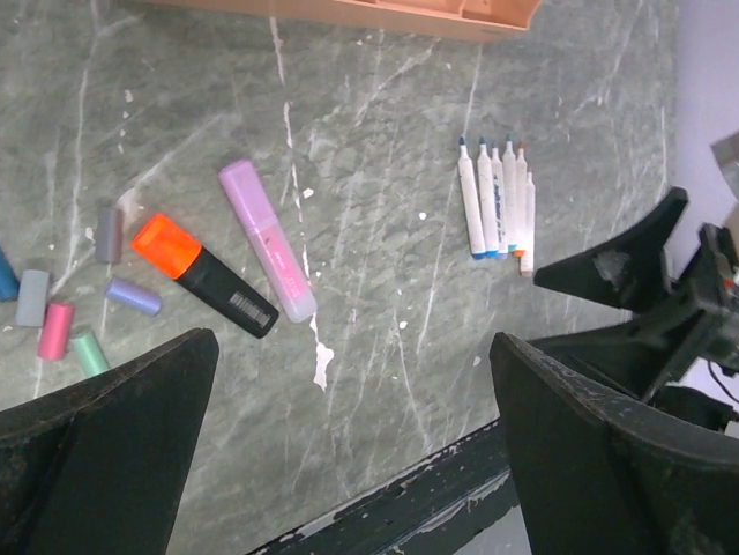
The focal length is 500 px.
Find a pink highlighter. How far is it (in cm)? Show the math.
Pixel: (269, 241)
Opposite edges: (231, 163), (308, 318)
Apparent size = sqrt((308 - 231)^2 + (318 - 163)^2) = 173 px
Real size ≈ 11.9 cm
Distance = focal length * real size / apparent size = 500 * 11.9 / 173 = 34.4 cm
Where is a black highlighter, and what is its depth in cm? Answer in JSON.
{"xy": [219, 291], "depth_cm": 31.8}
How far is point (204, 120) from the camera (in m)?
0.32
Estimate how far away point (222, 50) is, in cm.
31.6
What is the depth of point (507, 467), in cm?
53.8
